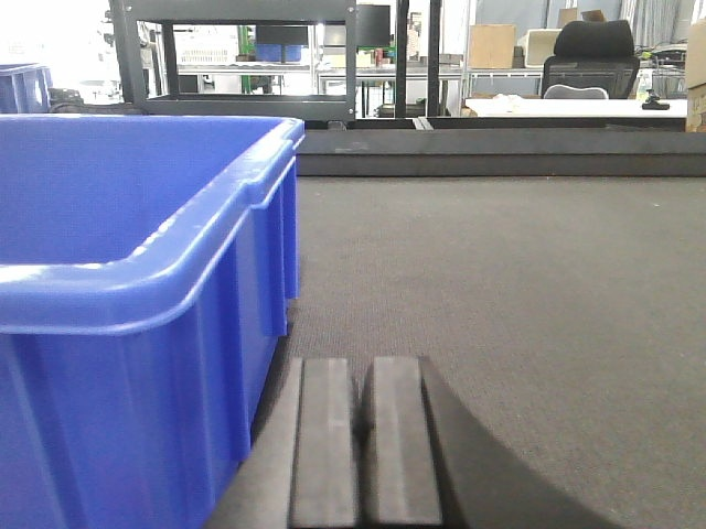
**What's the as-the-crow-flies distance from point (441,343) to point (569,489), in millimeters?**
173 mm

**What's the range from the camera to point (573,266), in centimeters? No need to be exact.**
About 61 cm.

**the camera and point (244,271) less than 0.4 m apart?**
Yes.

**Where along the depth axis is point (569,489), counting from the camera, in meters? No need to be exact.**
It's 0.29 m away.

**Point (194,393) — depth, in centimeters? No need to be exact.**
21 cm from the camera.

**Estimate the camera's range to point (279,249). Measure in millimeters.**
Roughly 375 mm.

